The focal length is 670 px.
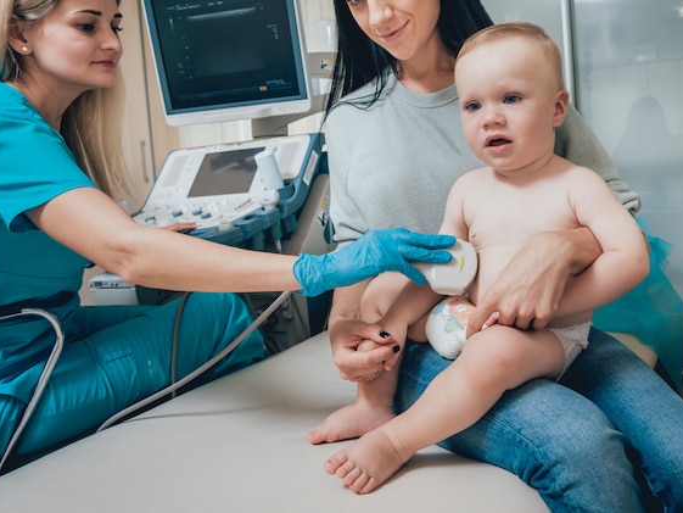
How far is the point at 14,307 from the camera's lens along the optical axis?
1.30m

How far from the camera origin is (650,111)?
205 centimetres

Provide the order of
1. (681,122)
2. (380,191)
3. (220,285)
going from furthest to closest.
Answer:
(681,122)
(380,191)
(220,285)

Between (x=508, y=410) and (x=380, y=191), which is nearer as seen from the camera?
(x=508, y=410)

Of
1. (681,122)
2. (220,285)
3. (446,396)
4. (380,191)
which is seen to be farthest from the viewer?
(681,122)

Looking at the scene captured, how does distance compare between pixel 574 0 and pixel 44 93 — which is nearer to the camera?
pixel 44 93

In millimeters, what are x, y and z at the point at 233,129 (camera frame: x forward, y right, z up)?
(3571, -579, 677)

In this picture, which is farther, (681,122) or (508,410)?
(681,122)

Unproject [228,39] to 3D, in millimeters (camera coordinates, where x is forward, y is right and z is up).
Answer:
(2118, -359, 687)

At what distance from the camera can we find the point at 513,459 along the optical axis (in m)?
0.93

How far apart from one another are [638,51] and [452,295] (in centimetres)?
138

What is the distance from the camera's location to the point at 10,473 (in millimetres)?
1091

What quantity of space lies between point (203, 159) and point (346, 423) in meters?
1.35

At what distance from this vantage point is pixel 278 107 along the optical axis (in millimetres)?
2153

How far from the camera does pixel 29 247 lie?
1.28m

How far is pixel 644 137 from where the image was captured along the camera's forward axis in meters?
2.07

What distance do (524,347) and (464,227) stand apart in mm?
304

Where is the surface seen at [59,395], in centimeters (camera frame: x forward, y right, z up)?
(129, -54, -27)

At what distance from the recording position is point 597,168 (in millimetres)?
1197

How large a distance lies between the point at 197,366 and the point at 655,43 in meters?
1.64

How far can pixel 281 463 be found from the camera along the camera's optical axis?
102 cm

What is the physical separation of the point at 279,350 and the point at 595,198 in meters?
1.31

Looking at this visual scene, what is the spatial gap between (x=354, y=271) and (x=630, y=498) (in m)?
0.49
